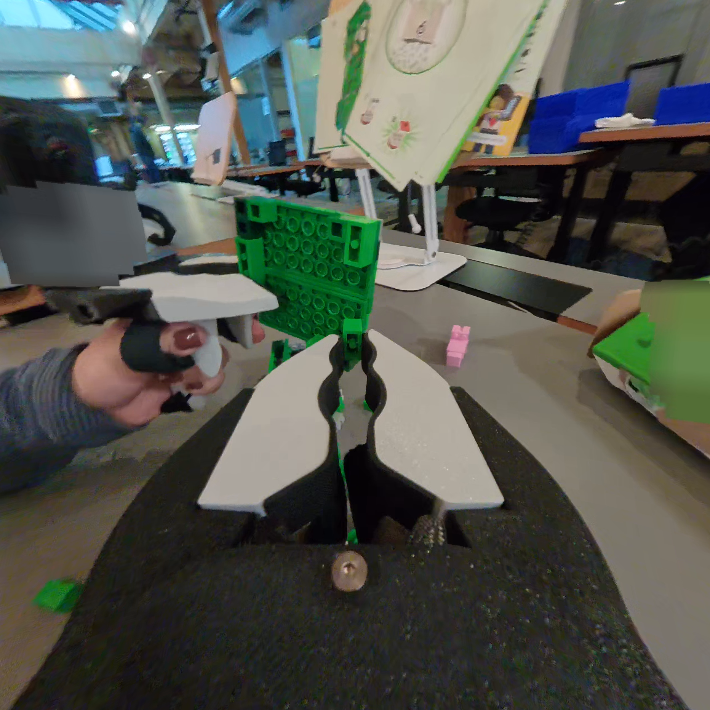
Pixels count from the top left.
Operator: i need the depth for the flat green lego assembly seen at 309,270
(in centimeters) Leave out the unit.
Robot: 14.0
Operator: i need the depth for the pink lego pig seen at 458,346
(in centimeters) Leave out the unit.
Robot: 29.6
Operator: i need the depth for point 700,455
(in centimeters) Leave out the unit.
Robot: 19.7
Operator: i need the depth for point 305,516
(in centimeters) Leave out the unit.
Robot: 7.3
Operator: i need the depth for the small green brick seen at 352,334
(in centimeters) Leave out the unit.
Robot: 13.1
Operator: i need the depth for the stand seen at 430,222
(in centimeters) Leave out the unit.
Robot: 46.1
